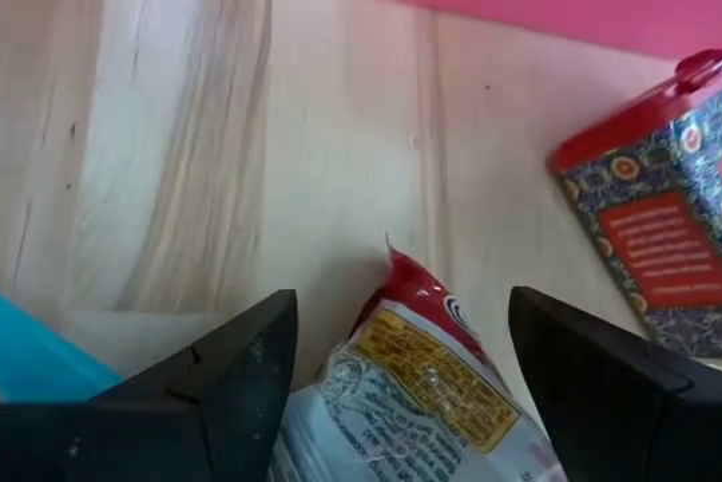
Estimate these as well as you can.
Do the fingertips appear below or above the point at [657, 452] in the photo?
above

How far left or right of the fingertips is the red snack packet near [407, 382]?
0.004 meters to the left

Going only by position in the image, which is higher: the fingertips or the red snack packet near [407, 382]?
the fingertips

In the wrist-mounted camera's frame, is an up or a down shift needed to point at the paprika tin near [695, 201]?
up

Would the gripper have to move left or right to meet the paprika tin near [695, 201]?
right

